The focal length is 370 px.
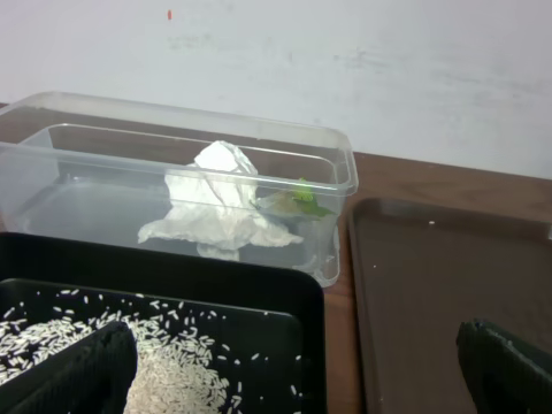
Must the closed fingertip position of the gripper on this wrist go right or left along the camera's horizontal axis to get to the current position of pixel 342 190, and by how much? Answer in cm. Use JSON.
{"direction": "right", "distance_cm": 4.8}

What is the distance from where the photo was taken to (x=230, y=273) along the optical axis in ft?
0.984

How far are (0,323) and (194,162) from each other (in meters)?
0.229

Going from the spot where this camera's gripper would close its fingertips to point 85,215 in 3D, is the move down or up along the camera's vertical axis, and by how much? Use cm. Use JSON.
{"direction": "up", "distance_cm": 2.7}

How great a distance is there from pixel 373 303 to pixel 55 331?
0.829 ft

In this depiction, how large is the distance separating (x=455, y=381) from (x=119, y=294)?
0.893 ft

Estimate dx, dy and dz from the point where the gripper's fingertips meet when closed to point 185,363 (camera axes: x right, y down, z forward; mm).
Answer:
(-67, 76, 169)

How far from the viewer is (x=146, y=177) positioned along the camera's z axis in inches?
11.76

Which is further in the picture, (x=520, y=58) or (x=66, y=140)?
(x=520, y=58)

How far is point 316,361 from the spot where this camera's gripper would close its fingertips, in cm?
18.6

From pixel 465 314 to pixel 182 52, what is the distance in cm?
51.2

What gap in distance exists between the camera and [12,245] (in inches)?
11.97

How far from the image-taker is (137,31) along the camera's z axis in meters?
0.558

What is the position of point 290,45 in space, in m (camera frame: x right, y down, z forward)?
(0.022, -0.236, 0.545)

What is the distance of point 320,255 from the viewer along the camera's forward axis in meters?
0.334

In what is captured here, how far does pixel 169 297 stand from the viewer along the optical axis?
313 mm

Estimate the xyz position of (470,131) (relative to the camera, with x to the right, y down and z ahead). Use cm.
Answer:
(31.3, -12.1, 58.2)

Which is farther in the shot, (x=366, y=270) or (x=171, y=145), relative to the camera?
(x=171, y=145)

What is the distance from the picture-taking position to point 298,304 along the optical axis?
0.305 meters

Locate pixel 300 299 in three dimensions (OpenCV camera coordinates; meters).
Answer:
(0.020, 0.075, 0.302)

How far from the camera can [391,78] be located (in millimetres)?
553

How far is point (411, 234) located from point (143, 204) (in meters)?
0.294

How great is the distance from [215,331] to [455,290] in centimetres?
23.2

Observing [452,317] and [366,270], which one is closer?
[452,317]

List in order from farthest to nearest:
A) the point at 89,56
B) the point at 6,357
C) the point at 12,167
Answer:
the point at 89,56 → the point at 12,167 → the point at 6,357

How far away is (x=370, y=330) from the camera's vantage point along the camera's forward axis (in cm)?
30.4

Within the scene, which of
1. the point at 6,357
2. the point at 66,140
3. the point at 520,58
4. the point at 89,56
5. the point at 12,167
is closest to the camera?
the point at 6,357
